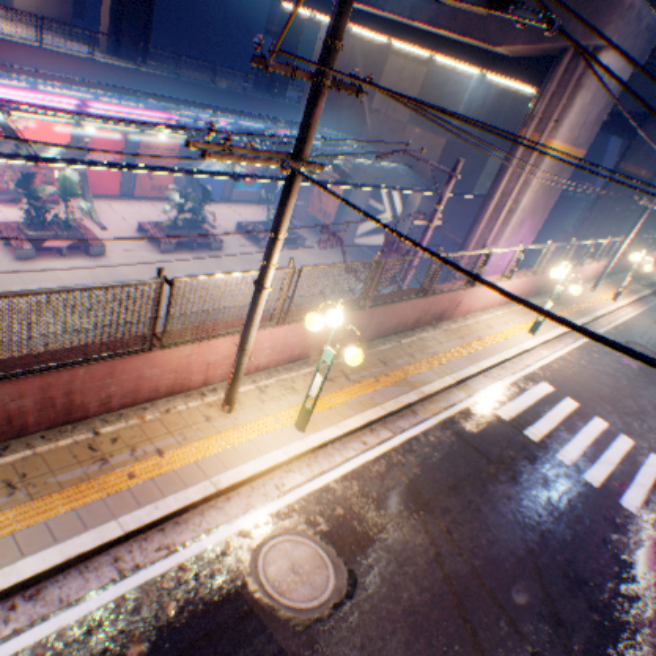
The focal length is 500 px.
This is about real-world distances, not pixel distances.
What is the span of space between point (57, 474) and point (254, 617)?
10.0 feet

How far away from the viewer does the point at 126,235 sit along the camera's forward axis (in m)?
27.1

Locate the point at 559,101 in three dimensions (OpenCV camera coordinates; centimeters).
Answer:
(741, -720, 1716)

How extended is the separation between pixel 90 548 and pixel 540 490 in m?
8.04

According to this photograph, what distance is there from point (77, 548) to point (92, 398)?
2181 mm

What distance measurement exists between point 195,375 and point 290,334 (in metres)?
2.08

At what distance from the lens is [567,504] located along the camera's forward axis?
9584 millimetres

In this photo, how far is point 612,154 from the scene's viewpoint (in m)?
69.1

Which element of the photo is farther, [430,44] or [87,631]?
[430,44]

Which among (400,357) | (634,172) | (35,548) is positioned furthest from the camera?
(634,172)

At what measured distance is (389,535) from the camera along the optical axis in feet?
24.4

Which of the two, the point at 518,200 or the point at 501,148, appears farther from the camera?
the point at 501,148

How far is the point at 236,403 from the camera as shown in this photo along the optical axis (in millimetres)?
8569

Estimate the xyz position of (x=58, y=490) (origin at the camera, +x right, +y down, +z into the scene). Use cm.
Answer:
(-335, 203, 600)

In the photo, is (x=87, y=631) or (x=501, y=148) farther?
(x=501, y=148)

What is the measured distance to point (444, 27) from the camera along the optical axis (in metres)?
19.0

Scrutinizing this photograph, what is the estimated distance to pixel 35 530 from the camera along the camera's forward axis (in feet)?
17.9

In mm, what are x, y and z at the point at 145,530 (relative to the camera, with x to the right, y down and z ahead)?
(-2311, 2577, 6085)

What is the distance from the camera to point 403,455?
9209 mm

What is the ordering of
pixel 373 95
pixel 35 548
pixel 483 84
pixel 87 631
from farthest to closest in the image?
pixel 373 95 > pixel 483 84 > pixel 35 548 > pixel 87 631

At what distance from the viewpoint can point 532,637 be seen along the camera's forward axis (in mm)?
6695

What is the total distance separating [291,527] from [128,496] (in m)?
2.28

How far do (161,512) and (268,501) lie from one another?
1623 mm
